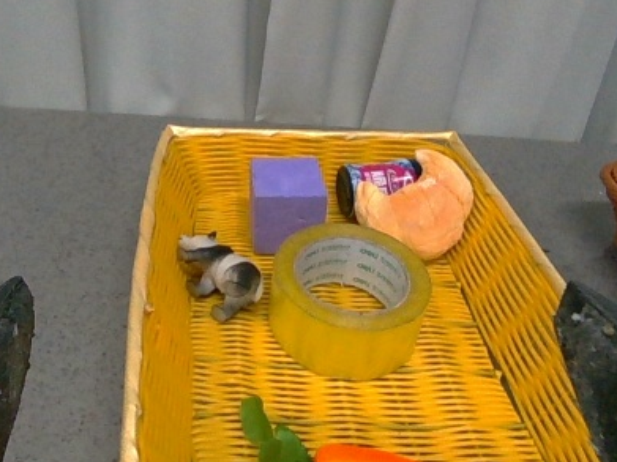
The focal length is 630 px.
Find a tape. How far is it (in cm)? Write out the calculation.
Pixel: (358, 346)
Edge pixels: (271, 290), (424, 312)
Apparent size = √((424 - 271)² + (312 - 290)²) = 155 px
Physical size ≈ 10.2 cm
Depth = focal length · physical size / apparent size = 630 · 10.2 / 155 = 41.5 cm
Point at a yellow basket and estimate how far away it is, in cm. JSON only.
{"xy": [480, 401], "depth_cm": 41.3}
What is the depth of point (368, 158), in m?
0.602
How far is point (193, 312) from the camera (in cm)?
46.9
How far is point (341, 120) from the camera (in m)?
0.742
